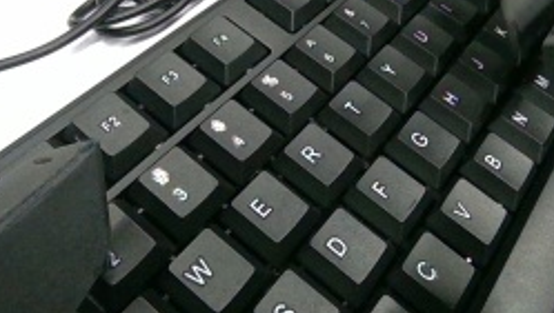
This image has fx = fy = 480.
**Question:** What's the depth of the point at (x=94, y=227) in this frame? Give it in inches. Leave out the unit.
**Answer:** 3.3

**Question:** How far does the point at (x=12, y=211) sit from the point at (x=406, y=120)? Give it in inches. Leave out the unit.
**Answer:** 3.9

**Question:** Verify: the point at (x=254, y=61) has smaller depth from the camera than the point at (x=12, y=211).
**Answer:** no

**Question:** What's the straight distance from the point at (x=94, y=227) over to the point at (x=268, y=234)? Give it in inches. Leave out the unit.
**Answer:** 1.5

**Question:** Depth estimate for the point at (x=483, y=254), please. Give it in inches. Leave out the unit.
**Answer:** 4.5

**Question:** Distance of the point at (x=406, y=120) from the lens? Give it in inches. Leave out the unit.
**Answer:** 5.2

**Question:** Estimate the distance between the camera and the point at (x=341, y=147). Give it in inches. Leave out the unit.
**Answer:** 4.7

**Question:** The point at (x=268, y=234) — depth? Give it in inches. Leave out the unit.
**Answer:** 4.2

